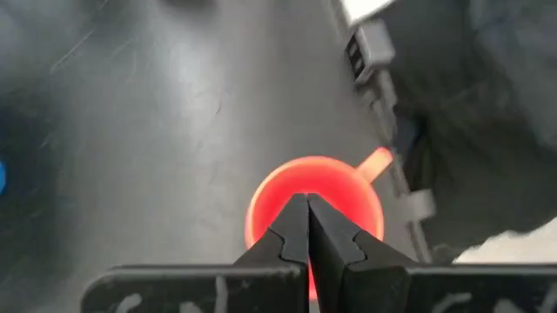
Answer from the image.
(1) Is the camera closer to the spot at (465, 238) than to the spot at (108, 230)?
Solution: no
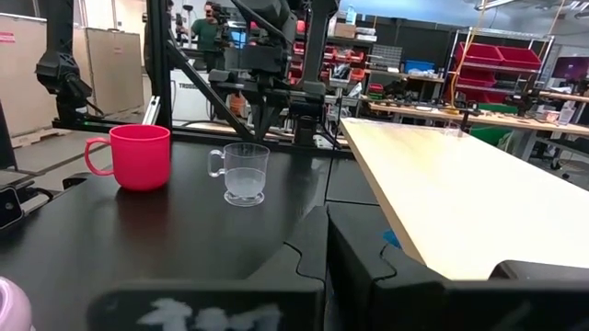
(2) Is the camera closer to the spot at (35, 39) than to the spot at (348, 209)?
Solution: no
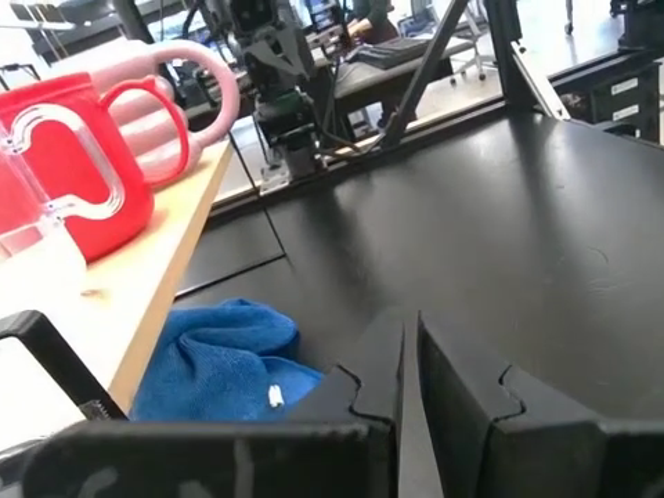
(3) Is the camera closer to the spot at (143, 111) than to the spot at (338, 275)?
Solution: yes
